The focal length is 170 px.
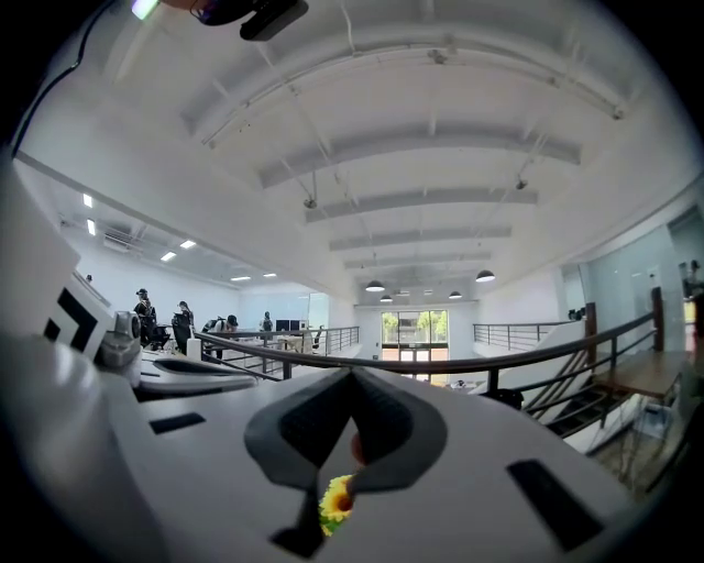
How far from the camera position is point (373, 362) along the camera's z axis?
0.959 m

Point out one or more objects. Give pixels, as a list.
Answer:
- sunflowers [337,498]

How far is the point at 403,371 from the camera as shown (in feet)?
2.910

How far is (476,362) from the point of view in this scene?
77.5 centimetres
